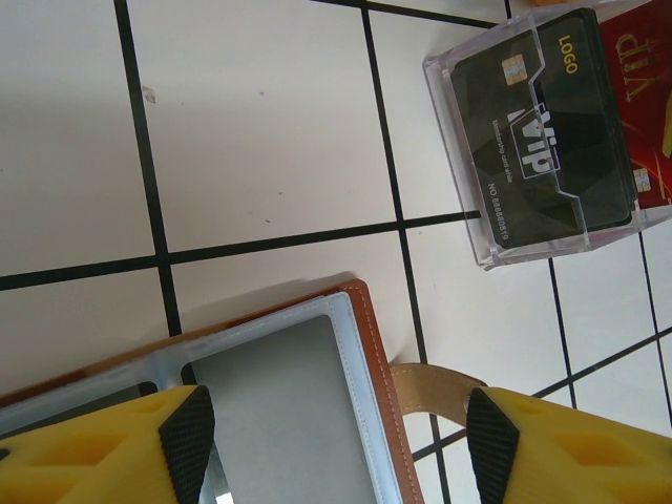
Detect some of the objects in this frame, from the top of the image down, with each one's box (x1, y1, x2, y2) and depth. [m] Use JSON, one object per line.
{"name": "red VIP card", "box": [600, 0, 672, 208], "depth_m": 0.180}
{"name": "black VIP card", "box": [450, 8, 636, 248], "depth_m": 0.179}

